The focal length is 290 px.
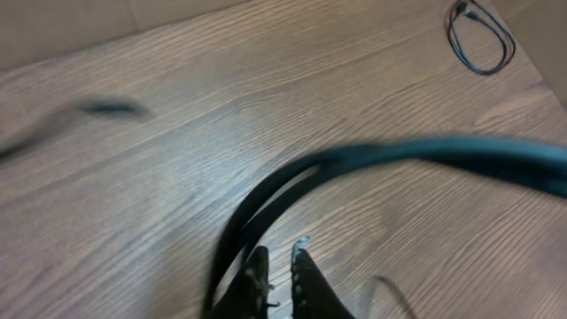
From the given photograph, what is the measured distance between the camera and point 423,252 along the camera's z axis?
45.8 cm

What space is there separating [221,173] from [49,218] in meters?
0.21

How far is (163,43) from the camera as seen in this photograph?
1.440 ft

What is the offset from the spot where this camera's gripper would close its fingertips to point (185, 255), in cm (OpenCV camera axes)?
(-12.8, 9.1, 27.8)

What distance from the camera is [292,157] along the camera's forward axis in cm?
44.4

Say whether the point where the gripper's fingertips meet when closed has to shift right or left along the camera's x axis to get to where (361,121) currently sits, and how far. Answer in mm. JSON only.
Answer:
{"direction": "right", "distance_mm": 131}

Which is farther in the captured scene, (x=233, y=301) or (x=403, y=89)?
(x=403, y=89)

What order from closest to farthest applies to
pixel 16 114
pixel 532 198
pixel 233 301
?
pixel 233 301
pixel 16 114
pixel 532 198

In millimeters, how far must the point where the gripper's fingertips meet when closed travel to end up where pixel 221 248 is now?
313

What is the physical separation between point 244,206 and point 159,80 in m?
0.23

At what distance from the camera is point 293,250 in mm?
408

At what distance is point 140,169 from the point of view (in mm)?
387

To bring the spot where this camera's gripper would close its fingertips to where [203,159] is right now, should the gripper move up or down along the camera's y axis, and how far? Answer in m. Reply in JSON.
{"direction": "up", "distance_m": 0.035}

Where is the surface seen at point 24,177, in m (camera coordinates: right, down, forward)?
(-0.321, 0.022, 0.351)

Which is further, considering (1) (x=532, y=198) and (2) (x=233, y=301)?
(1) (x=532, y=198)

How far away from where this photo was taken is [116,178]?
1.235 ft

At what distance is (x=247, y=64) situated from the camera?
0.47 metres

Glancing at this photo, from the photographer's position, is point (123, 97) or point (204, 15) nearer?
point (123, 97)

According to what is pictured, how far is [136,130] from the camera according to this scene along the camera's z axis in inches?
15.66

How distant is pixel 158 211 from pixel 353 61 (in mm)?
406

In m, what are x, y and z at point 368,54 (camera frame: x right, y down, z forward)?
(0.154, -0.195, 0.531)

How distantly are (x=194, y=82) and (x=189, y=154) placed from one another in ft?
0.37

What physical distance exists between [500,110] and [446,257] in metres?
0.33

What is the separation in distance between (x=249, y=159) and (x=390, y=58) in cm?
33.6

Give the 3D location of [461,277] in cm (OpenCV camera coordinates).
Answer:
(28.7, 19.2, 46.4)

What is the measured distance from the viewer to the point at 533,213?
0.54 meters

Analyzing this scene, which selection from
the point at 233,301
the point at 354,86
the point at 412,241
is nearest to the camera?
the point at 233,301
